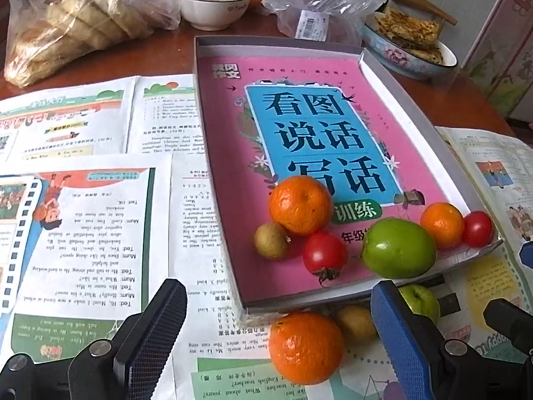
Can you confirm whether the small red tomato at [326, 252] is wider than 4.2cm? nope
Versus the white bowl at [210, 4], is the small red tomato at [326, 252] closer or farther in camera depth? closer
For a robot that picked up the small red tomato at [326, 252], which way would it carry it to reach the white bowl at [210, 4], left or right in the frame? left
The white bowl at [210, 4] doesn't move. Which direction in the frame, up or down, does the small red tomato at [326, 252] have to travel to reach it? up
